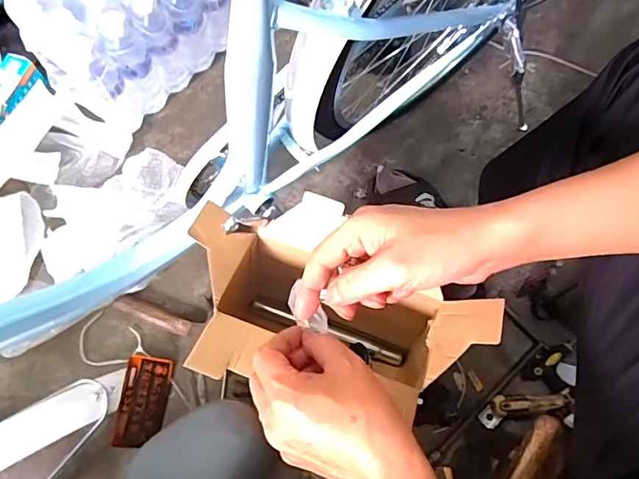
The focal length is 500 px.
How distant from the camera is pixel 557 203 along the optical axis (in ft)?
1.08

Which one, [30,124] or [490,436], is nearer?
[490,436]

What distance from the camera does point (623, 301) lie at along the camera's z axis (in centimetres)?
42.1

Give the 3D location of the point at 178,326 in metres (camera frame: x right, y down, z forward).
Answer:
(-0.222, 0.137, 0.796)

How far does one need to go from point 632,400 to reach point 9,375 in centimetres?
83.3

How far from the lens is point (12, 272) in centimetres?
82.6

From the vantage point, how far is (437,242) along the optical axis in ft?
1.08

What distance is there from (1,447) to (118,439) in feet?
0.47

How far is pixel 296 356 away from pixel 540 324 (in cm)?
58.3

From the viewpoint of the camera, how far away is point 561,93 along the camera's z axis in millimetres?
1000

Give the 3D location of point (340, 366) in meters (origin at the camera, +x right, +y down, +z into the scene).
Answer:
(0.015, 0.090, 0.357)

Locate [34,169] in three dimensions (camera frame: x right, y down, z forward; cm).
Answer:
(-48.8, -12.0, 86.5)

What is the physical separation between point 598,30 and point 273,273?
889 millimetres

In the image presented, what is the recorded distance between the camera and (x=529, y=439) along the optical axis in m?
0.52

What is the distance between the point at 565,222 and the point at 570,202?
0.045 ft

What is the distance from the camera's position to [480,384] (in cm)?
79.0

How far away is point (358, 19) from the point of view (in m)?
0.46

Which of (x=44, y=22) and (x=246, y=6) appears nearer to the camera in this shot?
(x=246, y=6)

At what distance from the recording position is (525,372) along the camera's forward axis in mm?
792

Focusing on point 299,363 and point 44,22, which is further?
point 44,22

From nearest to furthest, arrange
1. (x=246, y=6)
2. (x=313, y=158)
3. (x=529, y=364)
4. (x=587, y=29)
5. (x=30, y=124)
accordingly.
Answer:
(x=246, y=6) → (x=313, y=158) → (x=529, y=364) → (x=30, y=124) → (x=587, y=29)

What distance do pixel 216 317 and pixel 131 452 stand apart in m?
0.31

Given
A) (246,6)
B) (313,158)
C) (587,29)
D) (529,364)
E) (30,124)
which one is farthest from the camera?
(587,29)
